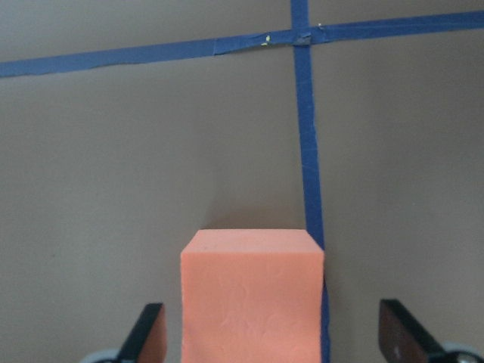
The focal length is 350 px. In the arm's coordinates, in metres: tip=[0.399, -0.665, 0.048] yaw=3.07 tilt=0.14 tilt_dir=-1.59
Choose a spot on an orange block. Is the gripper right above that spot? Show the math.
Orange block: pixel (252, 281)
Going straight down, the gripper lands at: (269, 309)
Error right in the picture ~ -0.007 m
Error up in the picture ~ 0.017 m
Picture right, in the arm's axes = (cos(yaw), sin(yaw)) = (cos(3.07), sin(3.07)) = (-0.997, 0.072)
Picture up, in the arm's axes = (-sin(yaw), cos(yaw)) = (-0.072, -0.997)
Move = error right * picture right + error up * picture up = -0.007 * (-0.997, 0.072) + 0.017 * (-0.072, -0.997) = (0.006, -0.017) m
Goal = tip + move = (0.399, -0.665) + (0.006, -0.017) = (0.405, -0.682) m
Length of the move = sqrt(0.006**2 + (-0.017)**2) = 0.018 m
Lined up (within 0.02 m)? 0.018 < 0.02, so yes
